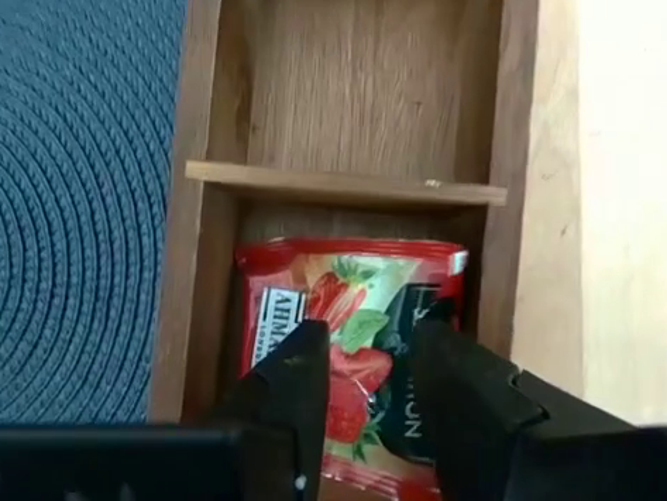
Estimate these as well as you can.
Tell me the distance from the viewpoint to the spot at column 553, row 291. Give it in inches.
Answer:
Roughly 6.1 in.
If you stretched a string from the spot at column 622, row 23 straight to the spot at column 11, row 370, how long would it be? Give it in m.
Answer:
Roughly 0.259 m.
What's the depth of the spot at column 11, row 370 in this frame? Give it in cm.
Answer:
Roughly 17.2 cm.
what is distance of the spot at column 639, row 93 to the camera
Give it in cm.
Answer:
Roughly 15.5 cm.
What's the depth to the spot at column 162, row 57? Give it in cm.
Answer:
Roughly 17.0 cm.
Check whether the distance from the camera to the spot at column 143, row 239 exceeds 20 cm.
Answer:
No.
